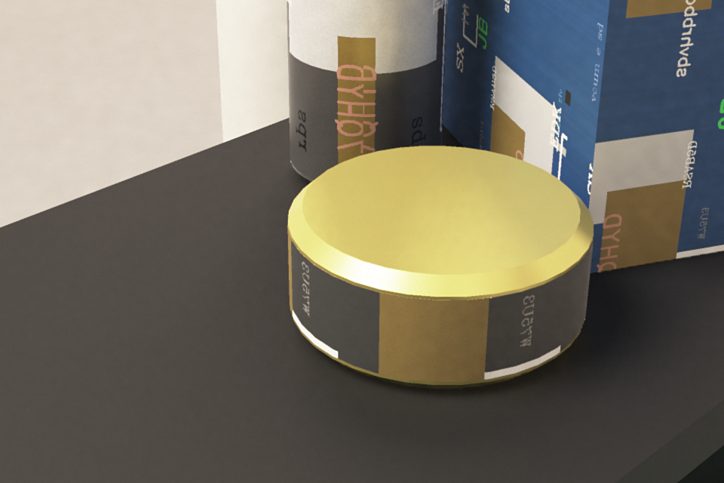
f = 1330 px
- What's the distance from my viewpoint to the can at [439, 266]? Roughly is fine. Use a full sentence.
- The distance from the camera to the can at [439, 266] is 34cm.
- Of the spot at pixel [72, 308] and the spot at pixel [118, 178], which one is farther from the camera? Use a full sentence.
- Depth comparison of the spot at pixel [118, 178] and the spot at pixel [72, 308]: the farther is the spot at pixel [118, 178].
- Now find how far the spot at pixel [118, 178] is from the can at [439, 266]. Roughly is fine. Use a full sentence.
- The Euclidean distance from the can at [439, 266] to the spot at pixel [118, 178] measures 302cm.
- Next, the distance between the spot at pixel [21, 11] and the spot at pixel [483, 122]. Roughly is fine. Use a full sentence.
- The straight-line distance between the spot at pixel [21, 11] and the spot at pixel [483, 122] is 413cm.
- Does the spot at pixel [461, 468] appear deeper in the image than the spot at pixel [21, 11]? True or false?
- False
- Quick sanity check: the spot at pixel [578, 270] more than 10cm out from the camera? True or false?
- True
